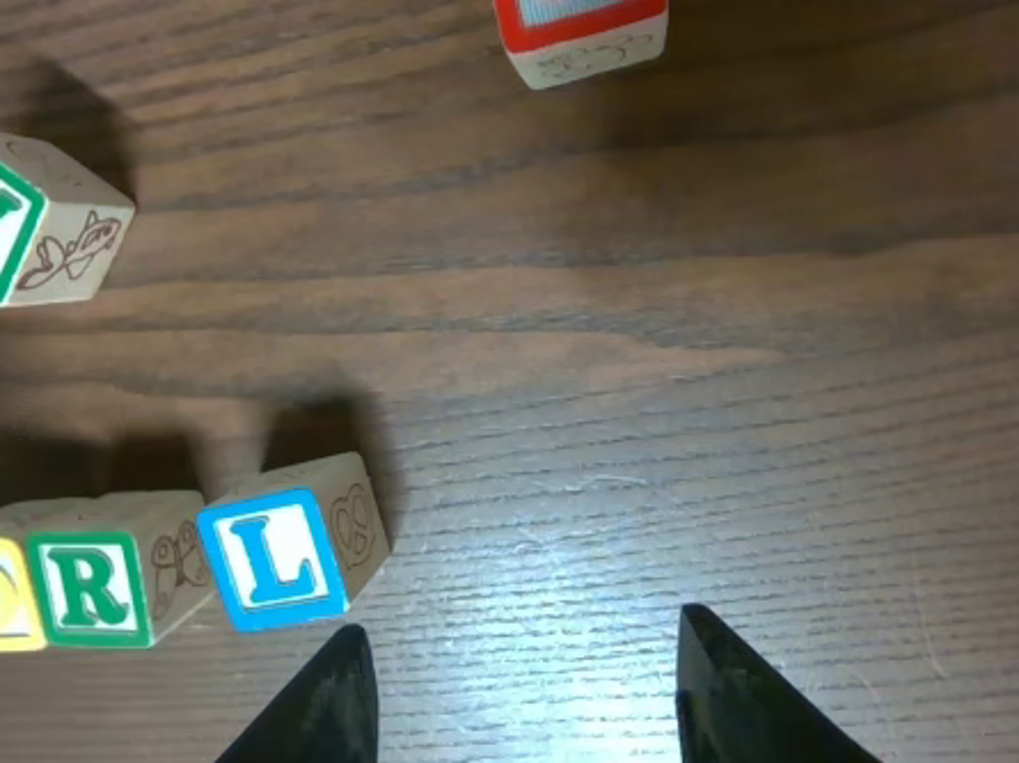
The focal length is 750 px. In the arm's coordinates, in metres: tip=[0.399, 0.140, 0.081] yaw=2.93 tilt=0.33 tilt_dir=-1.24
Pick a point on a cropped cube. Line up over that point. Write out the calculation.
Cropped cube: at (571, 37)
Where the gripper would land: (570, 498)
Offset right in the image ~ 0.002 m
Offset up in the image ~ 0.095 m
Image right, in the arm's axes = (cos(yaw), sin(yaw)) = (cos(2.93), sin(2.93)) = (-0.978, 0.210)
Image up, in the arm's axes = (-sin(yaw), cos(yaw)) = (-0.210, -0.978)
Move = offset right * image right + offset up * image up = 0.002 * (-0.978, 0.210) + 0.095 * (-0.210, -0.978) = (-0.022, -0.092) m
Target = tip + move = (0.399, 0.140) + (-0.022, -0.092) = (0.377, 0.048) m
Length of the move = sqrt((-0.022)**2 + (-0.092)**2) = 0.095 m
Lined up to begin with (within 0.02 m)? 0.095 >= 0.02, so no
